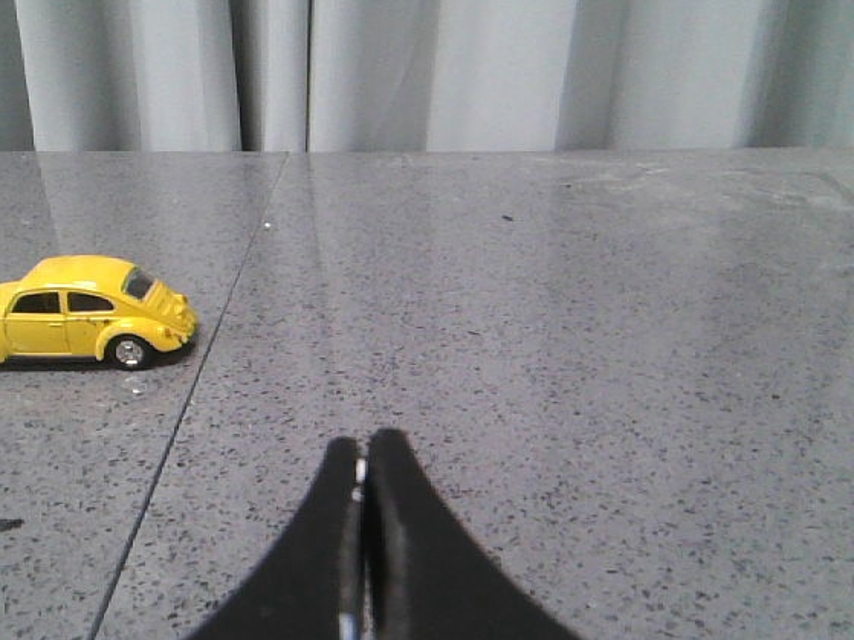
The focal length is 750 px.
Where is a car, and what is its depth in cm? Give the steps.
Pixel: (69, 312)
Opposite edges: (65, 255), (67, 358)
Apparent size = √((67 - 65)² + (358 - 255)²) = 103 px
Real size ≈ 4.8 cm
Distance = focal length · real size / apparent size = 750 · 4.8 / 103 = 35.0 cm
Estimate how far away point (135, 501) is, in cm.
24.9
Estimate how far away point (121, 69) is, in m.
0.681
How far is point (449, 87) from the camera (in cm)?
68.6
